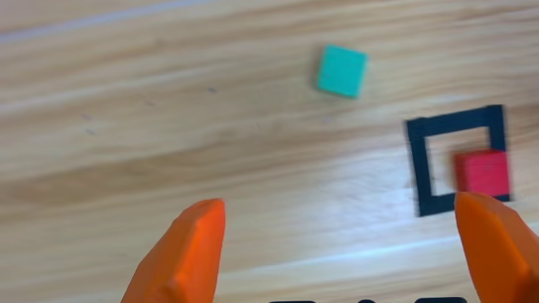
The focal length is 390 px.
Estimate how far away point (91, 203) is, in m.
0.419
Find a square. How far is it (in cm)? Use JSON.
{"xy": [490, 116], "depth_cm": 39.8}
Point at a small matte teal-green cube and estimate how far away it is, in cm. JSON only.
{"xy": [342, 69], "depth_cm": 35.4}
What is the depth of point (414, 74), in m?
0.393
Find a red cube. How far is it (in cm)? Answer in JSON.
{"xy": [479, 170], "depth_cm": 36.7}
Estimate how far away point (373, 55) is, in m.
0.391
